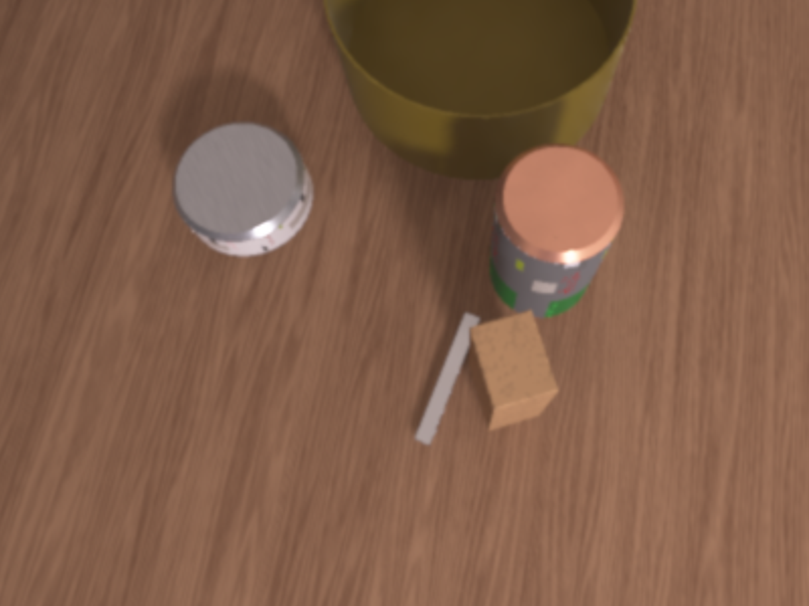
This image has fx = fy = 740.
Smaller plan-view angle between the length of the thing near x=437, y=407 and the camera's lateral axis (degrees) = 67
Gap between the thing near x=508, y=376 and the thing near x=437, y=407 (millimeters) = 4
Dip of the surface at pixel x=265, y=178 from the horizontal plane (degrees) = 0
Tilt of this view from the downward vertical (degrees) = 16
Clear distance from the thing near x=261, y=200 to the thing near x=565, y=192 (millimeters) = 126
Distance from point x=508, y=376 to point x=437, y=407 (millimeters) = 106
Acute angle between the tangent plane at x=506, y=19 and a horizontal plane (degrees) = 0
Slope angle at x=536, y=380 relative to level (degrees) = 0
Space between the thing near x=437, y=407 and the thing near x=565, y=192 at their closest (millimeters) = 19
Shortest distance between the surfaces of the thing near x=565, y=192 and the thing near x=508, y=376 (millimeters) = 23
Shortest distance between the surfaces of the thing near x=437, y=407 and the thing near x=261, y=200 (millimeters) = 125
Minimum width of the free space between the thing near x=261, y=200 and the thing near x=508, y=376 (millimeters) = 145
